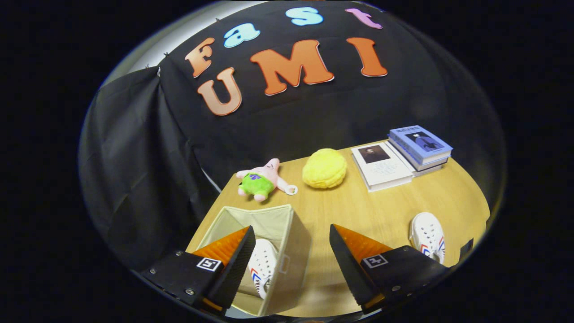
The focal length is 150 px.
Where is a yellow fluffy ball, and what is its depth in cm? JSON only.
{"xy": [323, 168], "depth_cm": 44.9}
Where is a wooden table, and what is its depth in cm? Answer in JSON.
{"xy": [381, 206], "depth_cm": 34.9}
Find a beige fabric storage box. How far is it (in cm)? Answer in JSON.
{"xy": [293, 233], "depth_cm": 22.9}
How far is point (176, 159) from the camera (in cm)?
75.6
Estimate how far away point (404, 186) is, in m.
0.363
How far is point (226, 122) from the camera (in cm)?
77.0
